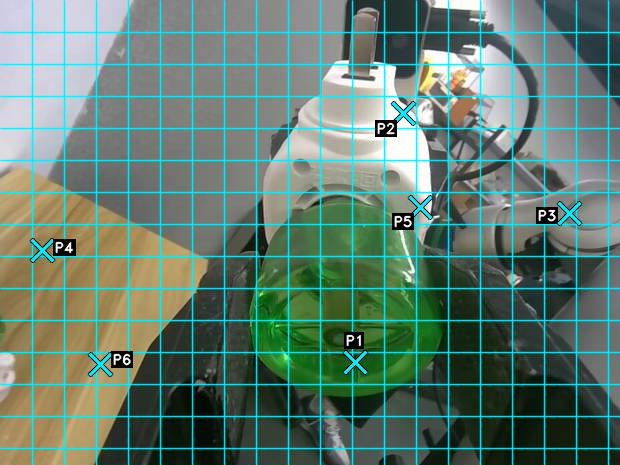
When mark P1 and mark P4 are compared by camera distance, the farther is mark P4.
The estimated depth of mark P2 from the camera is 113 mm.
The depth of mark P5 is 105 mm.
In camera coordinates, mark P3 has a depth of 279 mm.
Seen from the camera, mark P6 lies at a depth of 356 mm.
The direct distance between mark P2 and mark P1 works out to 71 mm.
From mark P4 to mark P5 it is 454 mm.
